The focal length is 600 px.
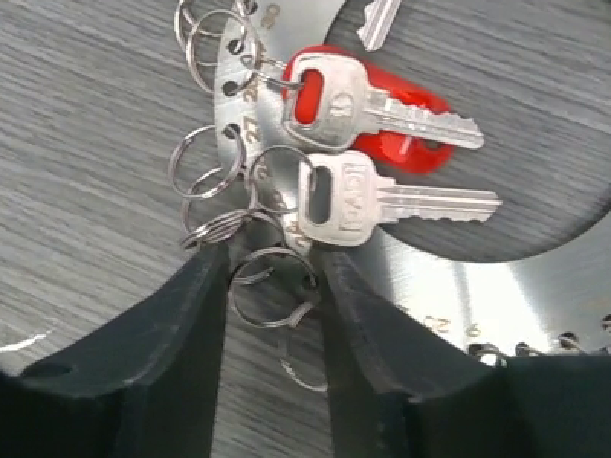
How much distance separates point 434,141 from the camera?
0.154 metres

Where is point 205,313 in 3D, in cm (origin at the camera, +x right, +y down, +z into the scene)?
(-1.8, 1.5, 10.7)

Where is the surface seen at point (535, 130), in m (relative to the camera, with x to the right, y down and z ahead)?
(0.060, -0.026, 0.157)

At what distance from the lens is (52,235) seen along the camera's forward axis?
6.40 inches

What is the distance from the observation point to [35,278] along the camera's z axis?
0.162 m

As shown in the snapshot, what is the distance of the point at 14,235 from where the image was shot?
163 millimetres

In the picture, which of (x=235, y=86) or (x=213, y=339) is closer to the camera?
(x=213, y=339)

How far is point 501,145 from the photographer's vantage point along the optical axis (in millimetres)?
158

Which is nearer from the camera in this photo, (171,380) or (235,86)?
(171,380)

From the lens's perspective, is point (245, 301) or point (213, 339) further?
point (245, 301)

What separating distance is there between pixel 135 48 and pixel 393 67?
0.237 ft

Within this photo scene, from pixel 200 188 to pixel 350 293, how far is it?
6.5 cm

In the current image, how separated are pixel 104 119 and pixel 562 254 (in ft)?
0.417

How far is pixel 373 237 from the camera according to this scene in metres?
0.154

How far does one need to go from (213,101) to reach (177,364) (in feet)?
0.319

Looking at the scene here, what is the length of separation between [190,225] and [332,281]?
0.055m

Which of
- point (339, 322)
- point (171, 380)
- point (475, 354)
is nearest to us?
point (171, 380)

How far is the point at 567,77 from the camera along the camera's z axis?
158 mm

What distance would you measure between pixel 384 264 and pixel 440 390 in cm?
11.2

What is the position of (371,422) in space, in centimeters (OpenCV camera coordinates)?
(0.7, 2.0, 6.4)

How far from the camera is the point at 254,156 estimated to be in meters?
0.157

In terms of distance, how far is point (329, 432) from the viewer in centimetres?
15.6

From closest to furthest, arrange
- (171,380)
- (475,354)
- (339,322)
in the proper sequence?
1. (171,380)
2. (339,322)
3. (475,354)
